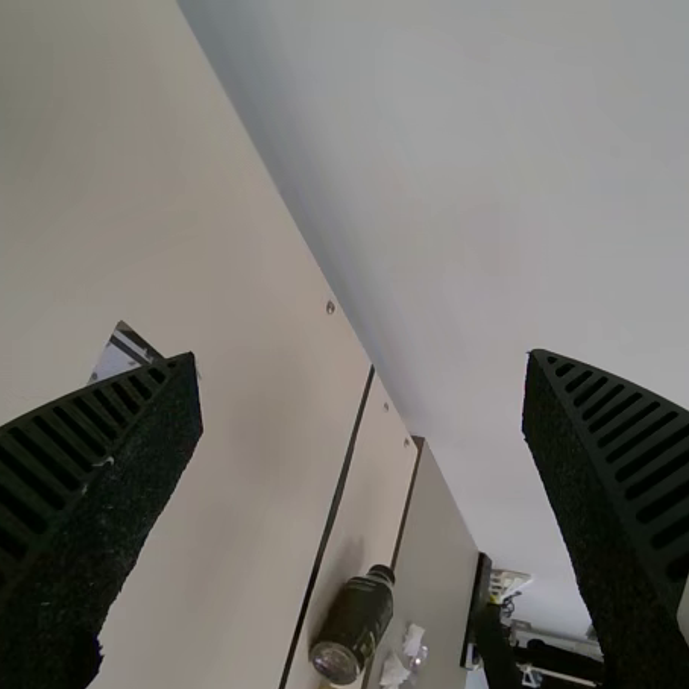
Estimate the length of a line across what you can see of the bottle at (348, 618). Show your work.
Physical size ≈ 7.2 cm
Edges: (329, 609), (382, 635)
Size in pixels = sqrt((382 - 329)^2 + (635 - 609)^2) = 59 px
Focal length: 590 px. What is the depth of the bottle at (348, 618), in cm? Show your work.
Depth = focal length * physical size / size in pixels = 590 * 7.2 / 59 = 72.0 cm
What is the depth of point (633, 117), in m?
0.450
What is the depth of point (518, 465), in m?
1.045
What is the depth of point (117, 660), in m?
0.413
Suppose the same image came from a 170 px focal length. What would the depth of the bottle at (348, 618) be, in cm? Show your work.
Depth = focal length * physical size / size in pixels = 170 * 7.2 / 59 = 20.7 cm
